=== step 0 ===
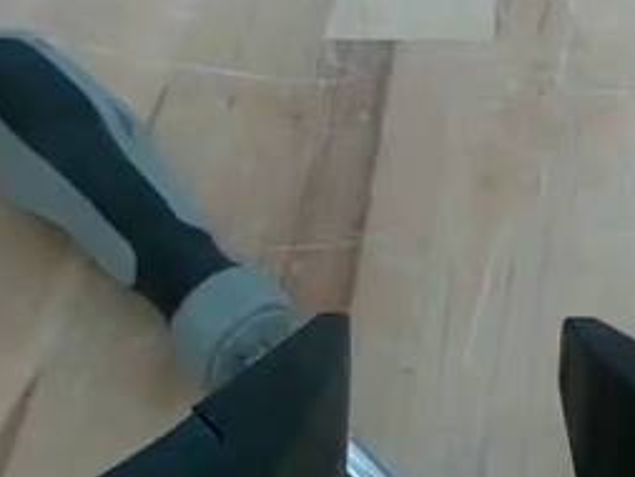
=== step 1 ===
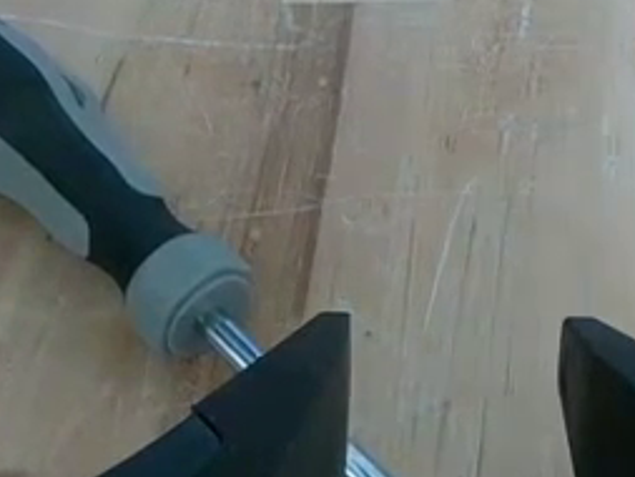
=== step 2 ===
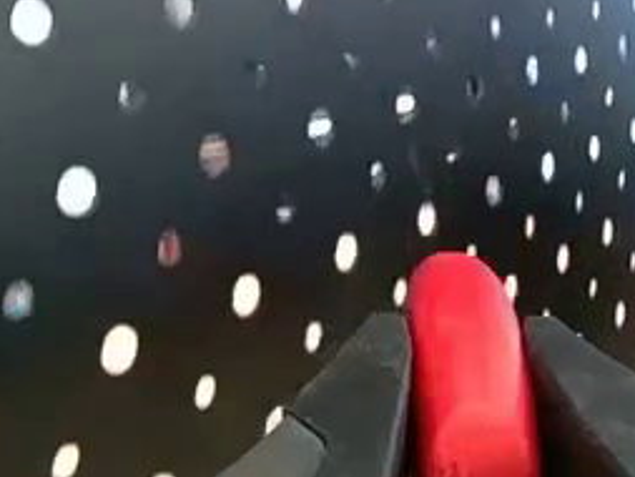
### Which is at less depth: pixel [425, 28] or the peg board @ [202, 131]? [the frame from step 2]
The peg board @ [202, 131]

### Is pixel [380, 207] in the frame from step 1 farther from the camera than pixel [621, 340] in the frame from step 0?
Yes

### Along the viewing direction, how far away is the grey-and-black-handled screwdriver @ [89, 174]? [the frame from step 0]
Roughly 16.5cm

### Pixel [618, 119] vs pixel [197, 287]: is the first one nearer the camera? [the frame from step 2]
No

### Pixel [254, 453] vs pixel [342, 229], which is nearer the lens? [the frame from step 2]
Pixel [254, 453]

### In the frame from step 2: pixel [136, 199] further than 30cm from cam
No

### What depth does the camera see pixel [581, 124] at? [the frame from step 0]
Roughly 18.4cm

